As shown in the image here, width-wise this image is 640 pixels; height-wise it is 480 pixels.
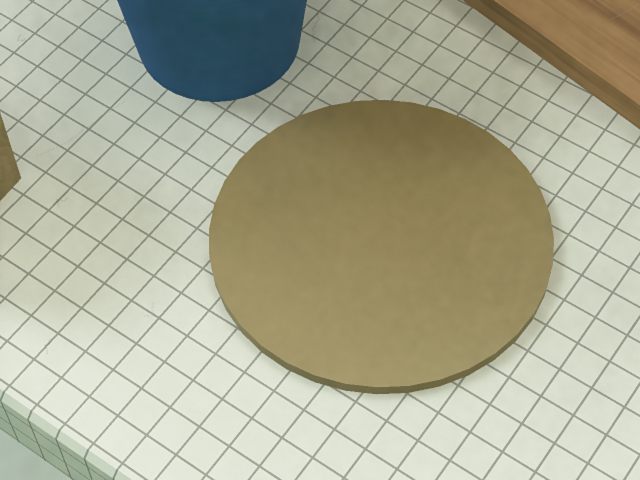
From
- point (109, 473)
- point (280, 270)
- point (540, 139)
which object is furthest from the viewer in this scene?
point (540, 139)

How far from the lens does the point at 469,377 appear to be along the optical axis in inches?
14.75

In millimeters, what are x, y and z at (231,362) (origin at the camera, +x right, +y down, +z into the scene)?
(-24, 33, 378)

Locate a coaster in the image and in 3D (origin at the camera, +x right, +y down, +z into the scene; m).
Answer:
[381, 246], at (0.017, 0.002, 0.393)

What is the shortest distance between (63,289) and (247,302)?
2.07 inches

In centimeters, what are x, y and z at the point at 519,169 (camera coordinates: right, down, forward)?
(5.8, -2.1, 40.8)

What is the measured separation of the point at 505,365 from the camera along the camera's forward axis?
1.235ft

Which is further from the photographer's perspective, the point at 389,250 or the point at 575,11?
the point at 575,11

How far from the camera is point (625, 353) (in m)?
0.38

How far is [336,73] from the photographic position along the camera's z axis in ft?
1.42

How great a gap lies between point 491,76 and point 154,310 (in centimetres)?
12.9

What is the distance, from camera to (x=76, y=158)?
0.42 metres

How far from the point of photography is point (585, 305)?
387 millimetres

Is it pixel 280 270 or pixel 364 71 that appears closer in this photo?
pixel 280 270

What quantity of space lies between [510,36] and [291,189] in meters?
0.09

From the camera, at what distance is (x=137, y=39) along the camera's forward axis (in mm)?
417

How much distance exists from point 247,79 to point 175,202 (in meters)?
0.04

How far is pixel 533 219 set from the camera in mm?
398
